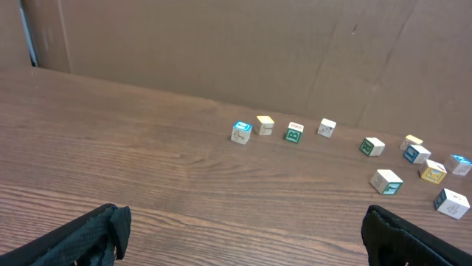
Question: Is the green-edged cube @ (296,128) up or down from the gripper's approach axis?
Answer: The gripper should go down.

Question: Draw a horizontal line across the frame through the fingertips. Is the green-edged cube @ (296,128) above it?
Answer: Yes.

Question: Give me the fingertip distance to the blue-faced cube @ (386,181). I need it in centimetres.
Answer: About 39.0 centimetres.

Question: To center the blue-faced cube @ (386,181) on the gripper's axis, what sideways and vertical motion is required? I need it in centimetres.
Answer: Move 24.7 centimetres to the right and 17.1 centimetres down.

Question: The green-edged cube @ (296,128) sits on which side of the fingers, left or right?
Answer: From what I can see, right.

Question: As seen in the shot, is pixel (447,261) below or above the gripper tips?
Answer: Pixel (447,261) appears below the gripper tips in the shot.

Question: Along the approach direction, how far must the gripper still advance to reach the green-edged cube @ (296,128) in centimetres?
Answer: Roughly 38.0 centimetres ahead of the tips.

